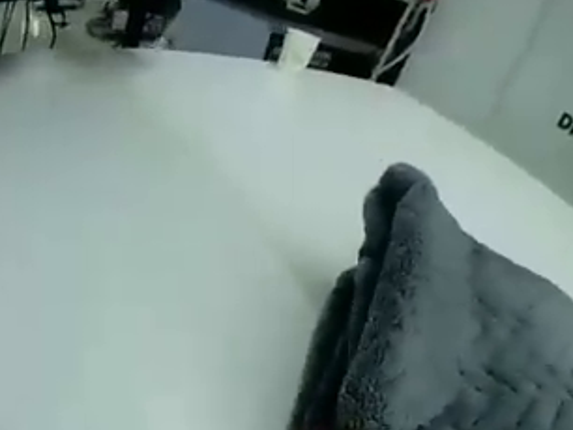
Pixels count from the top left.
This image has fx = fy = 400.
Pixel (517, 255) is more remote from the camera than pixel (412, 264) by 0.242 m.
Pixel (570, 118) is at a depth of 1.973 m.
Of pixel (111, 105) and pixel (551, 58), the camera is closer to pixel (111, 105).
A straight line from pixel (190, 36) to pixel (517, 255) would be 2.546 m long.
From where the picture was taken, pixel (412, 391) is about 0.121 m away.
